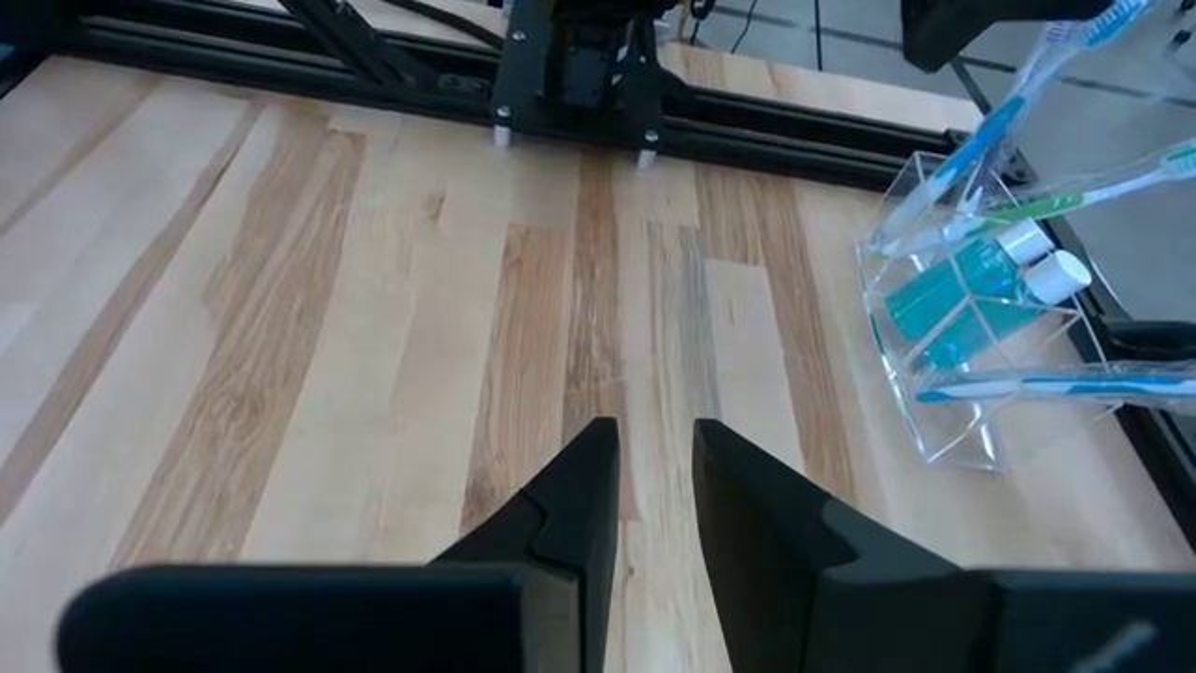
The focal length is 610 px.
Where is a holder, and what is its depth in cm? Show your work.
Pixel: (985, 432)
Edges: (919, 217), (1036, 453)
Apparent size = sqrt((1036 - 919)^2 + (453 - 217)^2) = 263 px
Physical size: about 16.0 cm
Distance from the camera = focal length * physical size / apparent size = 610 * 16.0 / 263 = 37.1 cm
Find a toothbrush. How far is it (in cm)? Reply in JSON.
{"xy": [1069, 40], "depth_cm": 34.4}
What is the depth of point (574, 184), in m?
0.430
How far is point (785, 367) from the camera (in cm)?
36.4
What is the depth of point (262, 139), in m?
0.400
